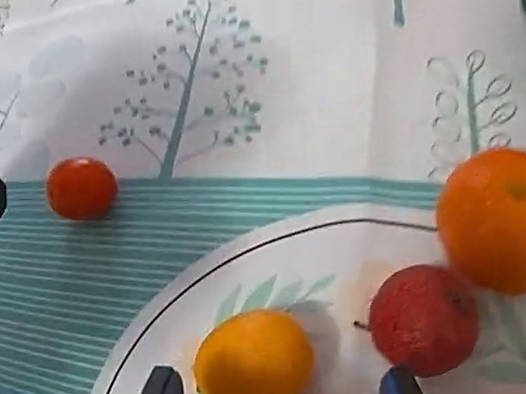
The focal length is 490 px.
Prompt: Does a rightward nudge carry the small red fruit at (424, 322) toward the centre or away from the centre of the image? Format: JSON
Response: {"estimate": "away from the centre"}

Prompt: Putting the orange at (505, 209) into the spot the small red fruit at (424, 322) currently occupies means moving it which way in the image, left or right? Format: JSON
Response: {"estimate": "left"}

